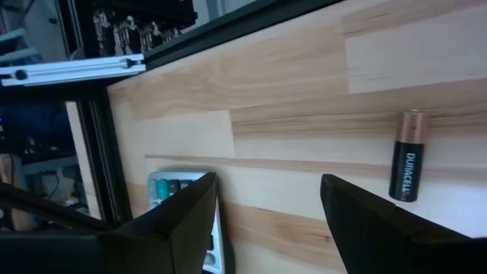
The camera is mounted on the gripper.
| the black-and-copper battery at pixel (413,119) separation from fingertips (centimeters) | 8 |
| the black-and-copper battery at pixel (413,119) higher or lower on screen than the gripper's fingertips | higher |
